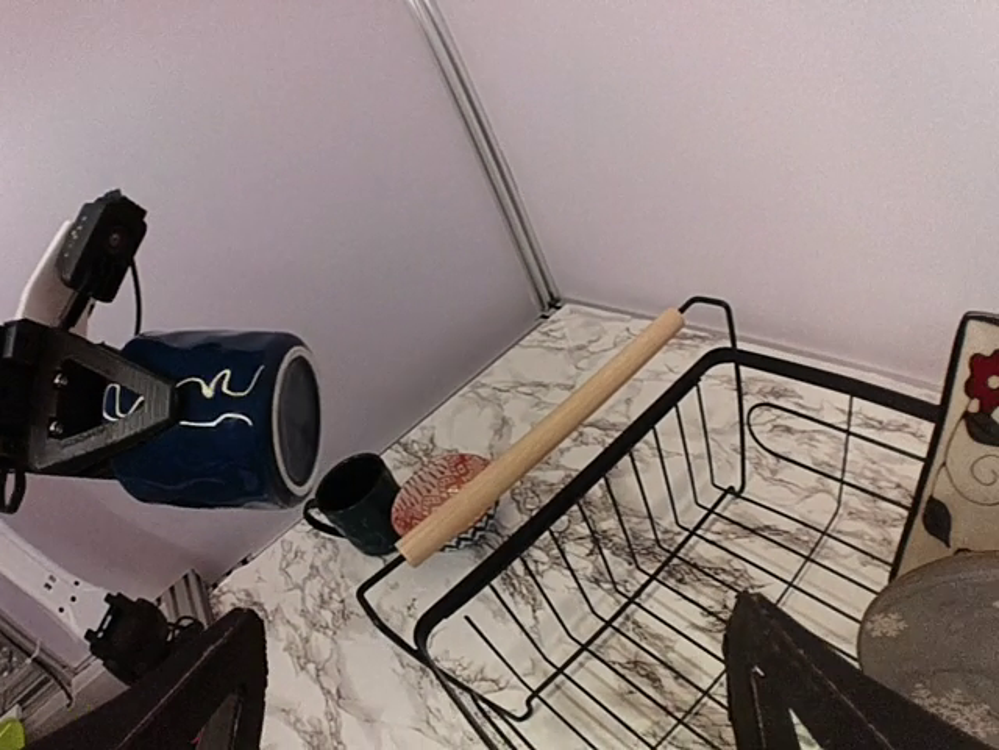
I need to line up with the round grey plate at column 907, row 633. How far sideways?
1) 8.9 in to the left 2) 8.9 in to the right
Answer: 2
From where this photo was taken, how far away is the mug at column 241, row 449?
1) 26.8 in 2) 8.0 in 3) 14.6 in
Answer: 2
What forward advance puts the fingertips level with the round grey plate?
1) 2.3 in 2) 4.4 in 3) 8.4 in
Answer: 1
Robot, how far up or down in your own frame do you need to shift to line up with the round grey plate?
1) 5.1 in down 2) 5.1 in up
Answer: 1
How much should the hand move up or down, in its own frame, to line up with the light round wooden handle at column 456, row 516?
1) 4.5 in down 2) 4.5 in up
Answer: 1
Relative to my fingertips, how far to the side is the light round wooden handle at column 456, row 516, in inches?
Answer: 0.7 in to the left
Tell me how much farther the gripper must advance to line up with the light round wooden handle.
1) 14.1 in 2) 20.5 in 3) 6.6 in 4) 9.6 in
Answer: 3
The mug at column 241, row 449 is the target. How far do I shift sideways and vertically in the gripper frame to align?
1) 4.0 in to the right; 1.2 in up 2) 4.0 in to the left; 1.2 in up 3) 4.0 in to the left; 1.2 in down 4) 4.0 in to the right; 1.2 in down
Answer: 3
